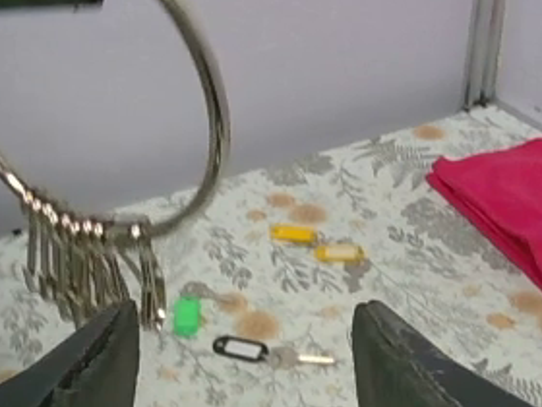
what is distance of the spot at pixel (419, 119) to the camera
A. 54.8 centimeters
B. 105.6 centimeters
Answer: B. 105.6 centimeters
Which is closer to the camera if you compare the spot at pixel (84, 62) and the spot at pixel (450, 62)?
A. the spot at pixel (84, 62)
B. the spot at pixel (450, 62)
Answer: A. the spot at pixel (84, 62)
Estimate the true distance between the spot at pixel (78, 270) and the spot at pixel (419, 119).
A. 90.6 centimeters
B. 418.4 centimeters
C. 898.9 centimeters
D. 194.7 centimeters
Answer: A. 90.6 centimeters
what depth is the spot at pixel (78, 270) at
A. 11.3 centimeters
B. 19.6 centimeters
Answer: B. 19.6 centimeters
distance from camera to the spot at pixel (142, 175)?
A. 43.6 centimeters
B. 10.3 centimeters
C. 89.9 centimeters
D. 21.2 centimeters
Answer: C. 89.9 centimeters
